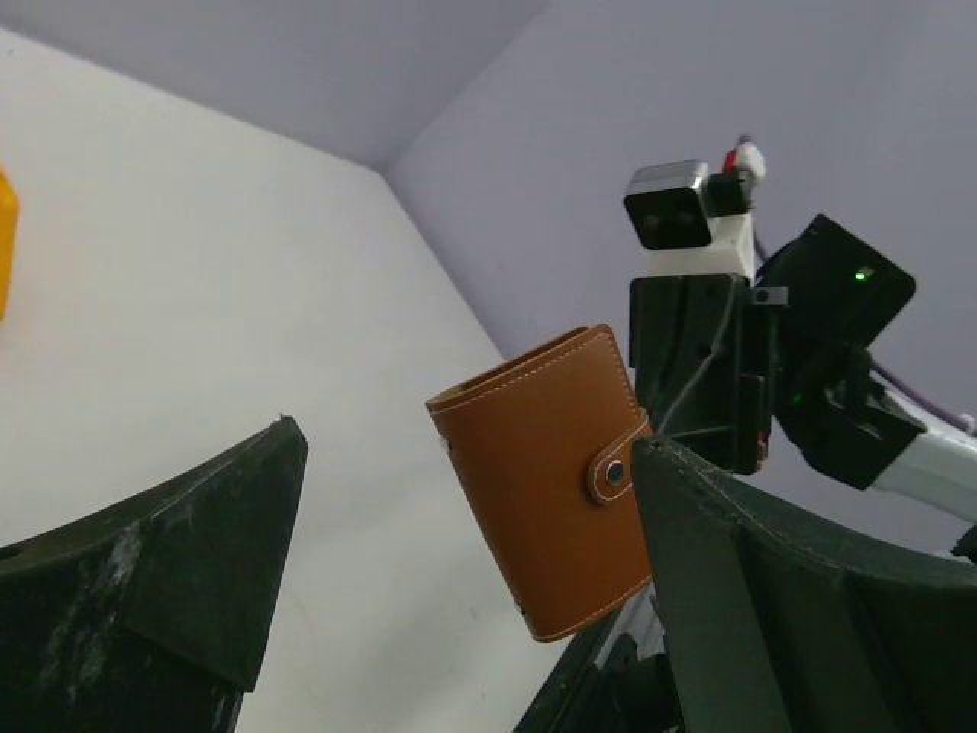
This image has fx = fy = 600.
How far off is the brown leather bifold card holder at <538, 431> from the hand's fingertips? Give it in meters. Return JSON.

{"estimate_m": 0.070}

